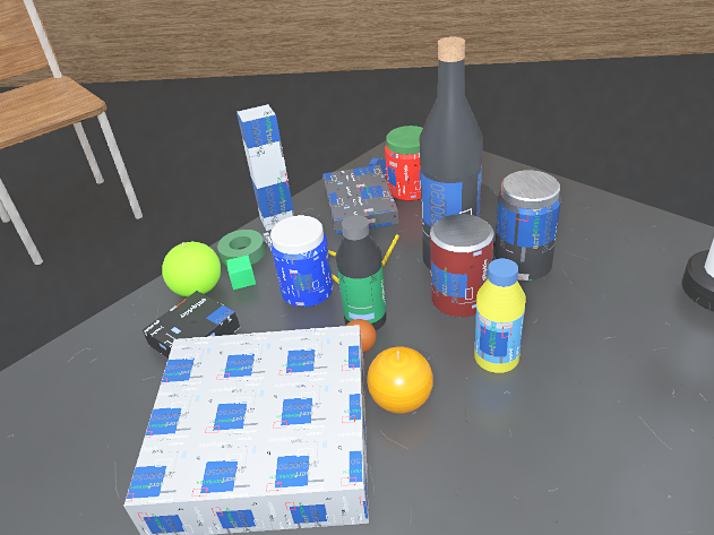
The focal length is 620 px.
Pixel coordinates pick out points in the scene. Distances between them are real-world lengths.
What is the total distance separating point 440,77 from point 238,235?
0.386 meters

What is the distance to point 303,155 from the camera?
2.649 metres

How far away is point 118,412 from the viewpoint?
0.697 metres

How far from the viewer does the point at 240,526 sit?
1.861ft

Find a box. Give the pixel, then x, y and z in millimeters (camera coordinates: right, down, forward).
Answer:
[266,164], at (-128, -146, 878)

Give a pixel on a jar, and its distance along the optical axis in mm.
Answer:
[404,163], 924 mm

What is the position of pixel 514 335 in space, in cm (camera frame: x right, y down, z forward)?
(16.8, 7.2, 65.6)

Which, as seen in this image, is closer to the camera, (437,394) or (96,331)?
(437,394)

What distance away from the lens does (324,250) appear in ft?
2.504

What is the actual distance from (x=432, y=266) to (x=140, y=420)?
1.218 feet

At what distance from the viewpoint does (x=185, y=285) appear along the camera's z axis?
79.8 centimetres

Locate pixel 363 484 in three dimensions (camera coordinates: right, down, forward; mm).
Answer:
(6, 187, 539)

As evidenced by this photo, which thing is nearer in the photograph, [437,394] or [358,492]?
[358,492]

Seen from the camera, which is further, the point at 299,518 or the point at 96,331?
the point at 96,331

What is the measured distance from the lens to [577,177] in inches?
91.82

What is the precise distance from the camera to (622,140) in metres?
2.514

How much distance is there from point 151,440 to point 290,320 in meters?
0.243

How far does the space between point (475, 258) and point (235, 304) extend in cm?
32.3

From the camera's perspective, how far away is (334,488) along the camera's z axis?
53.5 centimetres
